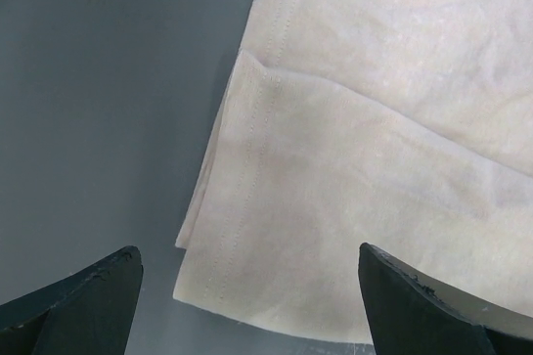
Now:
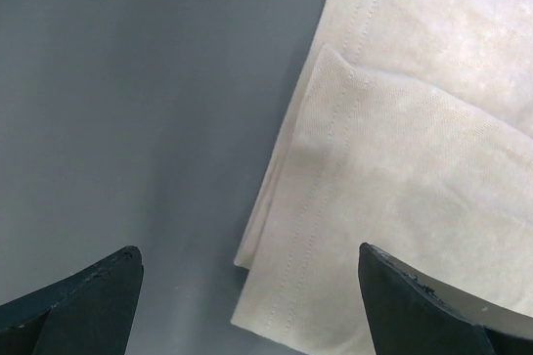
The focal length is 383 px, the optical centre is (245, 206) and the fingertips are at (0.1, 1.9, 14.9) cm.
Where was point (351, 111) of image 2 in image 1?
[269, 106]
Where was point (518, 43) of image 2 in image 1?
[413, 47]
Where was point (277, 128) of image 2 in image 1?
[207, 124]
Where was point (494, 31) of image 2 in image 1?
[393, 37]
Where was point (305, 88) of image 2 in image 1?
[228, 88]
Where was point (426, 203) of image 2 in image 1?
[339, 185]
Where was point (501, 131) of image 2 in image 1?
[396, 120]
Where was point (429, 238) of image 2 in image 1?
[343, 214]
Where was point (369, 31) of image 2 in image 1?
[287, 38]
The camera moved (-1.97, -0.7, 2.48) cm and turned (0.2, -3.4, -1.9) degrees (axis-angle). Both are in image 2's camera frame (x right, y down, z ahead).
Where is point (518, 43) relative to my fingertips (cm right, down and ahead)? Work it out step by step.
In image 1: (413, 47)
Lens distortion: small
Corrected for the turn = (413, 47) rotated by (-0.2, 3.4, 1.9) degrees = (446, 50)
Disparity in x = 446 − 518 = -72 px
Pixels from centre = 446 − 245 = 201 px
Depth = (focal length × move right − pixels from centre × move ahead) / disparity = (383 × (-1.97) − 201 × 2.48) / (-72) = (-754.51 − 498.48) / (-72) = -1252.99 / (-72) = 17.4 cm
Right of the camera ≈ 12.6 cm
Down from the camera ≈ -7.5 cm
Offset = (right, down, depth) − fingertips = (12.6, -7.5, 17.4) − (0.1, 1.9, 14.9) = (12.5, -9.4, 2.5) cm
If I closed now, would that point be between the fingertips? no
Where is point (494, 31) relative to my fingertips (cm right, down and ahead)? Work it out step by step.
In image 1: (393, 37)
Lens distortion: small
Corrected for the turn = (393, 37) rotated by (-0.2, 3.4, 1.9) degrees = (425, 40)
Disparity in x = 425 − 494 = -69 px
Pixels from centre = 425 − 245 = 180 px
Depth = (focal length × move right − pixels from centre × move ahead) / disparity = (383 × (-1.97) − 180 × 2.48) / (-69) = (-754.51 − 446.4) / (-69) = -1200.91 / (-69) = 17.4 cm
Right of the camera ≈ 11.5 cm
Down from the camera ≈ -8.0 cm
Offset = (right, down, depth) − fingertips = (11.5, -8.0, 17.4) − (0.1, 1.9, 14.9) = (11.4, -9.9, 2.5) cm
If I closed now, would that point be between the fingertips? no
